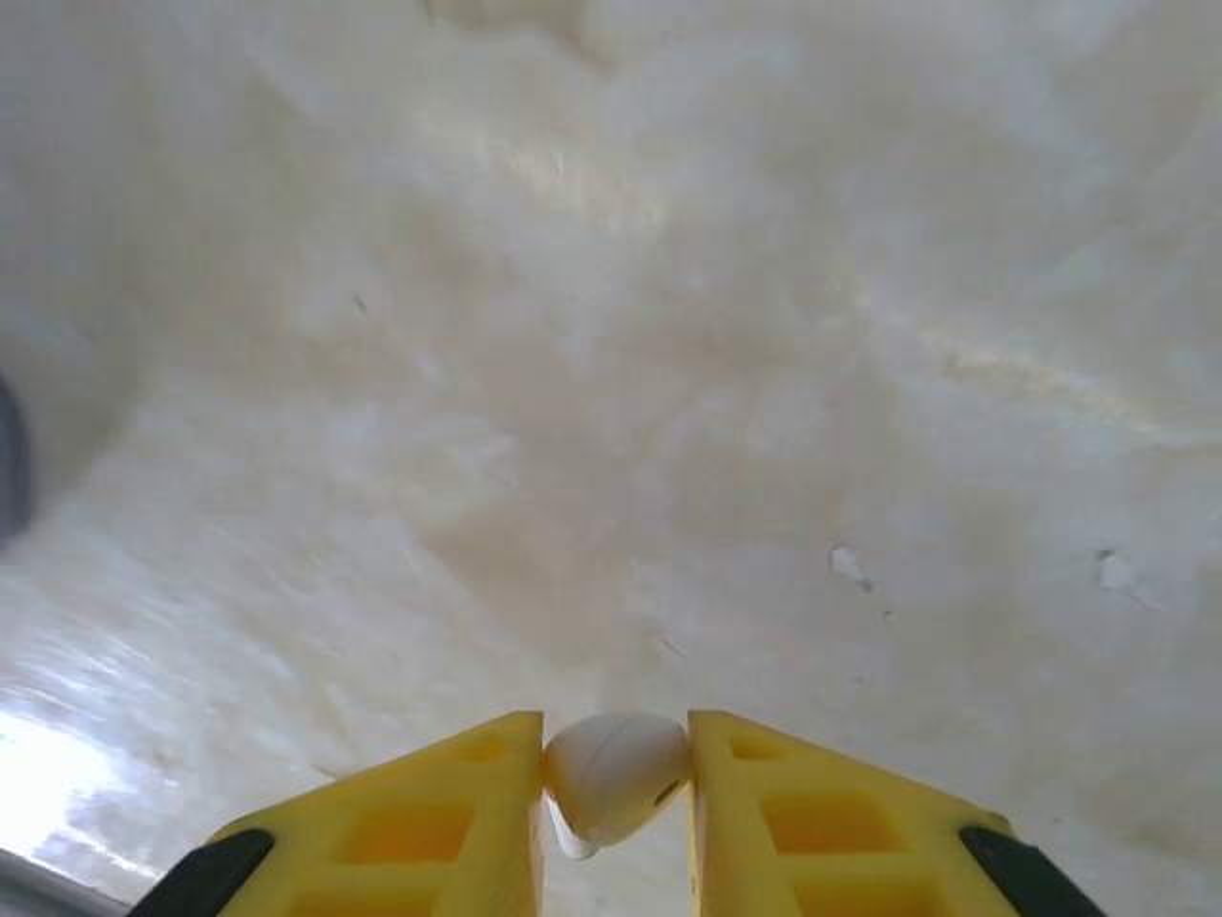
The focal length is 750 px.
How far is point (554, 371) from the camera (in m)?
0.15
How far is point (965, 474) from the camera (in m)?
0.14
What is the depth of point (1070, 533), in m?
0.14
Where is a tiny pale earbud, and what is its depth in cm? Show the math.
Pixel: (617, 765)
Opposite edges: (598, 714), (637, 830)
Apparent size = √((637 − 598)² + (830 − 714)²) = 122 px
Real size ≈ 1.5 cm
Distance from the camera = focal length × real size ÷ apparent size = 750 × 1.5 ÷ 122 = 9.2 cm
